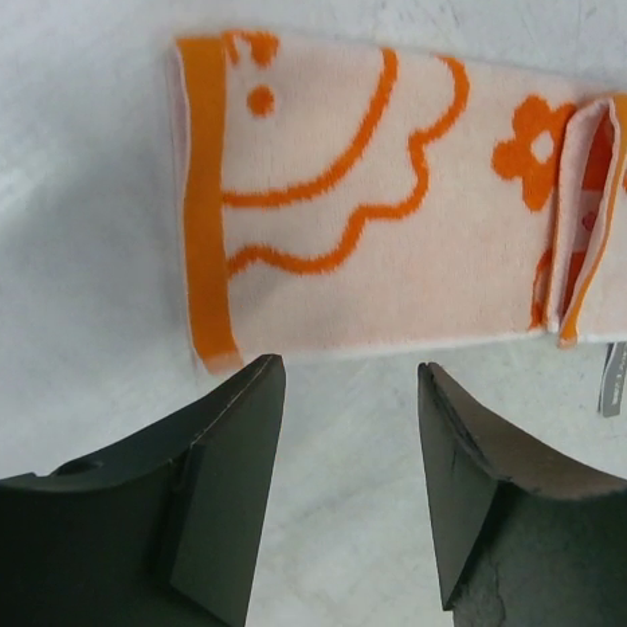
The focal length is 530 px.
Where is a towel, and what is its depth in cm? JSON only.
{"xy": [386, 198], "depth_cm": 21.4}
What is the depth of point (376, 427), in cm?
24.8
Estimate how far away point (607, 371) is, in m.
0.312
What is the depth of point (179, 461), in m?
0.077
